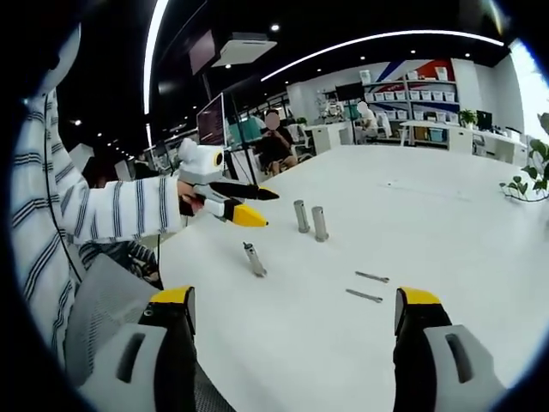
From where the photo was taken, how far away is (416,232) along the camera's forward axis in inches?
10.73

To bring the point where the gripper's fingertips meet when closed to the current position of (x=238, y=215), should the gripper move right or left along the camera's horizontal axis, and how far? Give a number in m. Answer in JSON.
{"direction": "left", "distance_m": 0.070}

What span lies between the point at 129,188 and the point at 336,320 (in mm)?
359

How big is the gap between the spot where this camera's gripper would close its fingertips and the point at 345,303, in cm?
12.2

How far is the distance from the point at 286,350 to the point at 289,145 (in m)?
2.518

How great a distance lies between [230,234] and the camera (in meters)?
0.432

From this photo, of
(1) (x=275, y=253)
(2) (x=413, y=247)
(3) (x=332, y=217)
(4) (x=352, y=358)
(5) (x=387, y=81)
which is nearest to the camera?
(4) (x=352, y=358)

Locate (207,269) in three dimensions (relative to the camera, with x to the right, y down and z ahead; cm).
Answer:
(-15.9, 11.8, 33.2)

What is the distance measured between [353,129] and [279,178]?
3.564 meters

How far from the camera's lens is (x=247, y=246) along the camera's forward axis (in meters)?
0.260

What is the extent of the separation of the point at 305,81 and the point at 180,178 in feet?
20.457

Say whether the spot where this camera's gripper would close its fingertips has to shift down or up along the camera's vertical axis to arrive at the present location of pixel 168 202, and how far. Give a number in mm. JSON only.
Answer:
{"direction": "up", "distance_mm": 76}

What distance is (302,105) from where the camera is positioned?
5160mm

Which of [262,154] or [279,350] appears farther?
[262,154]

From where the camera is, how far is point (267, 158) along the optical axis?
2.432 m

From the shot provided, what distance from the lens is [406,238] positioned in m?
0.270

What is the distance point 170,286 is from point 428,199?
619 mm

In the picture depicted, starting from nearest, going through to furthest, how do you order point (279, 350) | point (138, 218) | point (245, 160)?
1. point (279, 350)
2. point (138, 218)
3. point (245, 160)

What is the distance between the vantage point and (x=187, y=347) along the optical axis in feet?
0.268

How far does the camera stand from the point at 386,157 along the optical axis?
2.305 feet

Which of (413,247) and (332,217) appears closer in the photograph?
(413,247)

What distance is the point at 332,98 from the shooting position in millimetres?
4649

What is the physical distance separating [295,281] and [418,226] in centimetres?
25.5

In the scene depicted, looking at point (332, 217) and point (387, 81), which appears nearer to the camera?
point (332, 217)

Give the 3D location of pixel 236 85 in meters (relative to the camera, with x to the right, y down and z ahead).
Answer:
(-0.557, -1.417, 1.653)

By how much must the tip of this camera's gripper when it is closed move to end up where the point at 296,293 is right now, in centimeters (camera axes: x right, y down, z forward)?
(1.1, 5.6, 11.4)

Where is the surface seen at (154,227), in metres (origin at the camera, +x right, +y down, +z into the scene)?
(-0.217, 0.029, 0.245)
